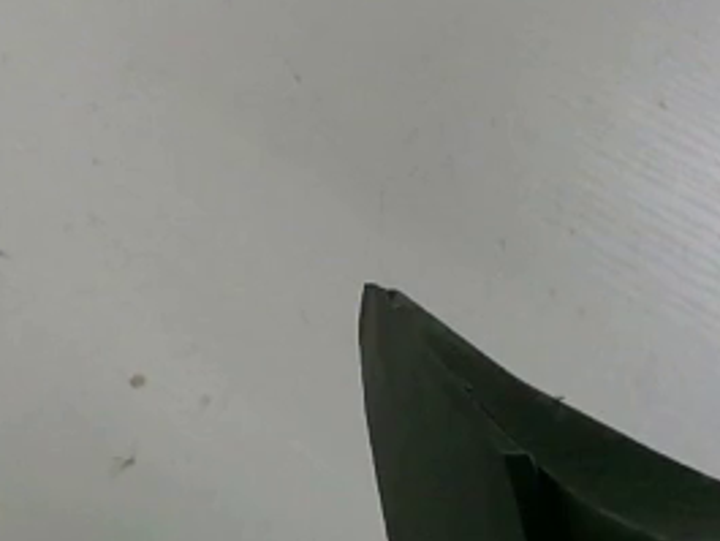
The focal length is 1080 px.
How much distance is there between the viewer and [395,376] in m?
0.13

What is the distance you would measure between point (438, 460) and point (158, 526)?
0.26 meters

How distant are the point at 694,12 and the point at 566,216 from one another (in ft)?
0.24

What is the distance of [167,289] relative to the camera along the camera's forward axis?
14.17 inches

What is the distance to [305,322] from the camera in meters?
0.35

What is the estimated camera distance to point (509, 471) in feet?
0.29

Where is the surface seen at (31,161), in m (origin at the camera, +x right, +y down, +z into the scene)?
(-0.119, -0.039, 0.375)

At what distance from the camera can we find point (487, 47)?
1.151ft

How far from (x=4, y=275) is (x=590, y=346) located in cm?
19.8

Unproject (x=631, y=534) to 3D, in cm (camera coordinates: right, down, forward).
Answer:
(1.6, 1.6, 7.0)

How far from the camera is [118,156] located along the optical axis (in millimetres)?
369

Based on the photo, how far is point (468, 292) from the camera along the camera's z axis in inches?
13.49

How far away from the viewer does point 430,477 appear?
0.11 m

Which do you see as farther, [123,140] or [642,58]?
[123,140]

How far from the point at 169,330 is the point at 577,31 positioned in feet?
0.53

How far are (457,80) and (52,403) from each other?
17.3 centimetres

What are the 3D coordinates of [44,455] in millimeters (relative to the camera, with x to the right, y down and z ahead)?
(-107, 63, 360)

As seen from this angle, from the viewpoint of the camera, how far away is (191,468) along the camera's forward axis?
13.80 inches

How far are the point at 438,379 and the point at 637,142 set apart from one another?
9.69 inches

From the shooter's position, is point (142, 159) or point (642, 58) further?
point (142, 159)
